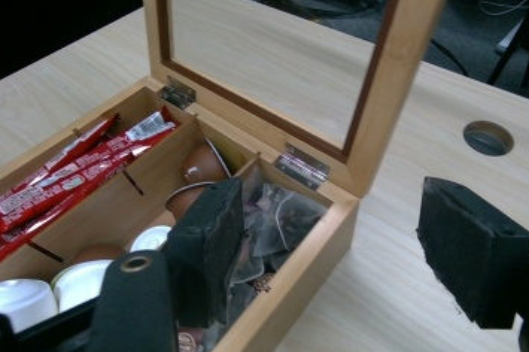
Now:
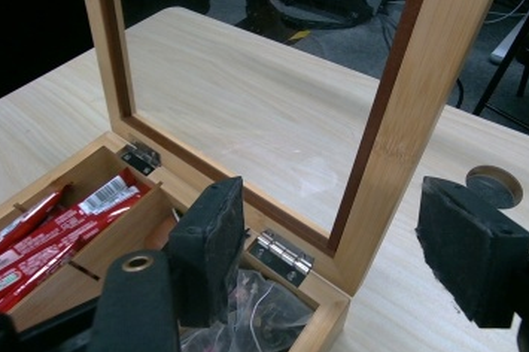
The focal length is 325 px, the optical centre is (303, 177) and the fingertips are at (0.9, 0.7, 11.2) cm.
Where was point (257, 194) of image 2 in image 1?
[282, 118]
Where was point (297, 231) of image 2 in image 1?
[316, 144]
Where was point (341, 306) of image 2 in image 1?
[352, 204]
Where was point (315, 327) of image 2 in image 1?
[329, 217]
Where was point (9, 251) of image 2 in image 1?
[72, 164]
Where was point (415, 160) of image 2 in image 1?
[413, 61]
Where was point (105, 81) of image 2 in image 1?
[149, 29]
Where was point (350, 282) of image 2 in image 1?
[359, 186]
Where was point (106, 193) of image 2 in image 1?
[148, 125]
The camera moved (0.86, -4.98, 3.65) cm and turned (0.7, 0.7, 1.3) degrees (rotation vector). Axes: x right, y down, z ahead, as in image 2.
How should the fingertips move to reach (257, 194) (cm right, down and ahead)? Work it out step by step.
Match in image 1: (282, 118)
Lens distortion: small
Corrected for the turn = (282, 118) rotated by (-0.7, -0.7, -1.3) degrees = (277, 123)
Parallax in y = 123 - 194 = -71 px
Pixels from centre = 123 - 177 = -54 px
Depth = (focal length · move down - pixels from centre · move ahead) / parallax = (325 · (-4.98) - (-54) · 3.65) / (-71) = (-1618.5 - (-197.1)) / (-71) = -1421.4 / (-71) = 20.0 cm
Right of the camera = (x - centre x) · depth / focal length = (257 - 303) · 20.0 / 325 = -2.8 cm
Down from the camera = (y - centre y) · depth / focal length = (194 - 177) · 20.0 / 325 = 1.0 cm
From the fingertips = (right, down, depth) - fingertips = (-2.8, 1.0, 20.0) - (0.9, 0.7, 11.2) = (-3.7, 0.3, 8.8) cm
Would the fingertips close on that exact spot? no
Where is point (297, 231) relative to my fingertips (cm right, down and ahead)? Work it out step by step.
Match in image 1: (316, 144)
Lens distortion: small
Corrected for the turn = (316, 144) rotated by (-0.7, -0.7, -1.3) degrees = (311, 148)
Parallax in y = 148 - 231 = -83 px
Pixels from centre = 148 - 177 = -29 px
Depth = (focal length · move down - pixels from centre · move ahead) / parallax = (325 · (-4.98) - (-29) · 3.65) / (-83) = (-1618.5 - (-105.85)) / (-83) = -1512.65 / (-83) = 18.2 cm
Right of the camera = (x - centre x) · depth / focal length = (297 - 303) · 18.2 / 325 = -0.3 cm
Down from the camera = (y - centre y) · depth / focal length = (231 - 177) · 18.2 / 325 = 3.0 cm
From the fingertips = (right, down, depth) - fingertips = (-0.3, 3.0, 18.2) - (0.9, 0.7, 11.2) = (-1.2, 2.3, 7.0) cm
Would the fingertips close on that exact spot? no
